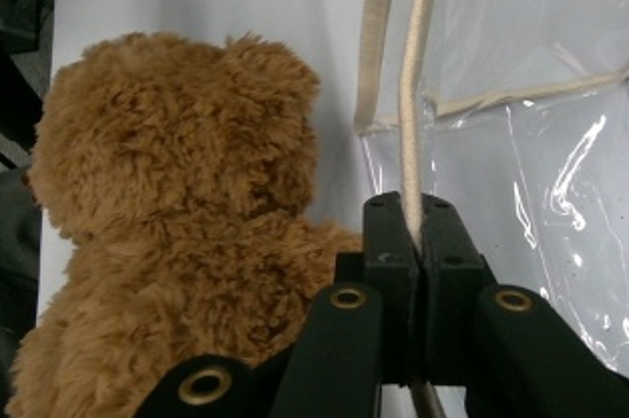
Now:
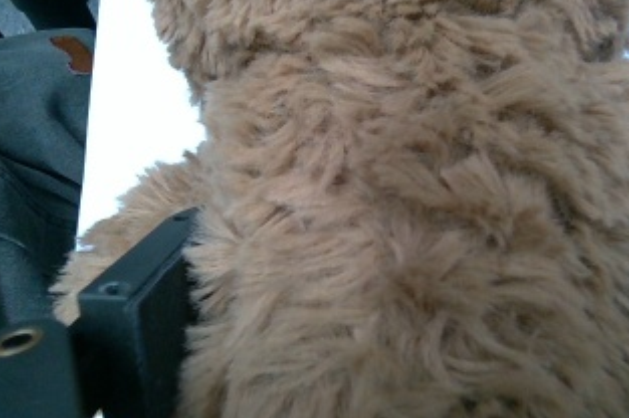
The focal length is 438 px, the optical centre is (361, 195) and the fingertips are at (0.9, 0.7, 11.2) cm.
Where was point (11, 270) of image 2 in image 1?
[3, 349]
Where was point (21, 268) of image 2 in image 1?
[9, 346]
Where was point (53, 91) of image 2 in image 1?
[21, 222]
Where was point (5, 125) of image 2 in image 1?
out of view
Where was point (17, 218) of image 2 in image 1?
[5, 312]
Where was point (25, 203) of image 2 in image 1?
[11, 301]
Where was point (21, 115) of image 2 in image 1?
[1, 243]
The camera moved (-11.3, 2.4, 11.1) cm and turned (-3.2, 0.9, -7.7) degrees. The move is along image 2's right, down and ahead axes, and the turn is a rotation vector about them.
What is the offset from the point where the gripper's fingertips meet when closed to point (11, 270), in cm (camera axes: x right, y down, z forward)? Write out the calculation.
Match in image 1: (3, 349)
Lens distortion: small, but there's too little parallax to triangulate reliably
Depth by eye ≈ 22.1 cm
Right of the camera ≈ -17.9 cm
Down from the camera ≈ 3.8 cm
Offset = (right, down, depth) − fingertips = (-17.9, 3.8, 22.1) − (0.9, 0.7, 11.2) = (-18.8, 3.1, 10.9) cm
If I closed now, would that point be between the fingertips? no
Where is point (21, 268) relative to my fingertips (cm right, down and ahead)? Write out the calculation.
Match in image 1: (9, 346)
Lens distortion: small, but there's too little parallax to triangulate reliably
Depth by eye ≈ 22.4 cm
Right of the camera ≈ -17.6 cm
Down from the camera ≈ 3.8 cm
Offset = (right, down, depth) − fingertips = (-17.6, 3.8, 22.4) − (0.9, 0.7, 11.2) = (-18.5, 3.1, 11.2) cm
If I closed now, would that point be between the fingertips? no
